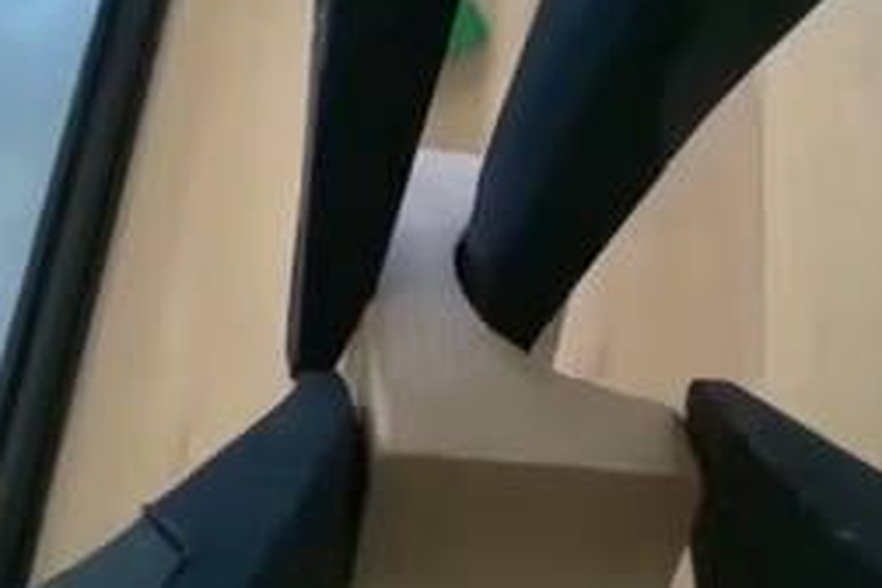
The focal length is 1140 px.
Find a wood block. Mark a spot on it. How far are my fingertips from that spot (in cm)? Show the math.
Where the fingertips would meet: pixel (529, 435), depth ~ 11.0 cm
Wood block: pixel (533, 481), depth ~ 9.9 cm
Forward = object depth - fingertip depth = 9.9 - 11.0 = -1.1 cm
Right of the fingertips ~ -0.1 cm
Down from the fingertips ~ 0.2 cm
Straight-line distance = sqrt(forward**2 + right**2 + down**2) = sqrt((-1.1)**2 + (-0.1)**2 + 0.2**2) = 1.1 cm
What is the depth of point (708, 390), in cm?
10.2
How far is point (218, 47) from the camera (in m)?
0.466
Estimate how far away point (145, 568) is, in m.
0.068
